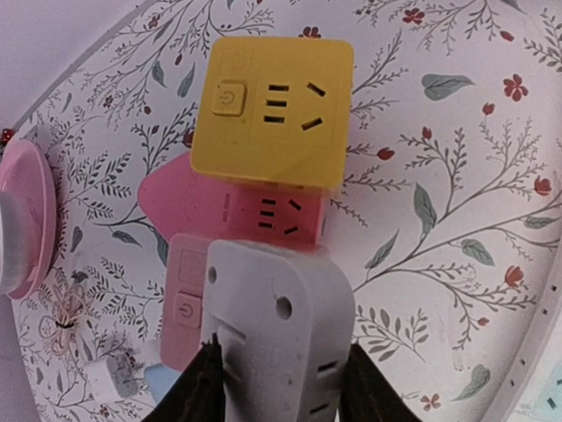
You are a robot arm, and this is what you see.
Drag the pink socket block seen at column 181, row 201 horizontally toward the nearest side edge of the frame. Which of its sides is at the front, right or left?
left

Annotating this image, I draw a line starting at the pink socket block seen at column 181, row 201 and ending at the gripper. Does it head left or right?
right

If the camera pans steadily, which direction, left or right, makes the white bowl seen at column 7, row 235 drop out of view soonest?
right

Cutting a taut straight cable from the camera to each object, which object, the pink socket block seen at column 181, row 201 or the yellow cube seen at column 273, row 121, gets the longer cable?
the pink socket block

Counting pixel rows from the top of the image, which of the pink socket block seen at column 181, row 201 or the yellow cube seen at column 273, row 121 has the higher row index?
the pink socket block

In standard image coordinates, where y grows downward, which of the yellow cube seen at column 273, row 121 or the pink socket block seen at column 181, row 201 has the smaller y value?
the yellow cube

